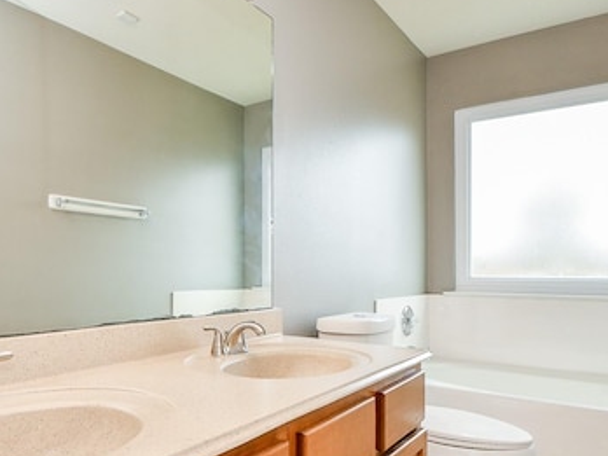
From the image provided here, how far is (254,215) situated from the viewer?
70.0 inches

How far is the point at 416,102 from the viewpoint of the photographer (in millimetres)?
3374

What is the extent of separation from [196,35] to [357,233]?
1.28m

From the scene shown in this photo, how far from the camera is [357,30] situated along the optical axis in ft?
8.41

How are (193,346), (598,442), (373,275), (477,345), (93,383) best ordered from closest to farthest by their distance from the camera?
(93,383)
(193,346)
(598,442)
(373,275)
(477,345)

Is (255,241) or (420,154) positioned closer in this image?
(255,241)

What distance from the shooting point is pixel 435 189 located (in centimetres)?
348

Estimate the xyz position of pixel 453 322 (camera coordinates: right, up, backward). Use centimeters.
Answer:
(93, -62, -330)

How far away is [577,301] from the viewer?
302cm

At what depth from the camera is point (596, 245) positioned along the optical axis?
308 cm

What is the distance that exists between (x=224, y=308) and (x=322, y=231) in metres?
0.72

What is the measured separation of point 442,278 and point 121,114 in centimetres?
262

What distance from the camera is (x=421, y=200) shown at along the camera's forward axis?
3407mm

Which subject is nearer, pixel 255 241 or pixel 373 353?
pixel 373 353

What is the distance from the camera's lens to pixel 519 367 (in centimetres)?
307

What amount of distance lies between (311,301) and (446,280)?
1.62 meters

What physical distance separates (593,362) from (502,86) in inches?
67.1

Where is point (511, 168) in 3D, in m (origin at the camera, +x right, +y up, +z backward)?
(1.24, 0.35, -3.31)

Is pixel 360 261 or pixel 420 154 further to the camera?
pixel 420 154

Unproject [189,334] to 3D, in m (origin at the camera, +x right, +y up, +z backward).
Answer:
(-0.34, -0.32, -1.38)

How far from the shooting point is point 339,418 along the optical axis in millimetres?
1013

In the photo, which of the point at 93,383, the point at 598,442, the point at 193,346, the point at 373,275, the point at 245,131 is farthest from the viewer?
the point at 373,275

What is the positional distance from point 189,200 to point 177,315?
1.25 feet
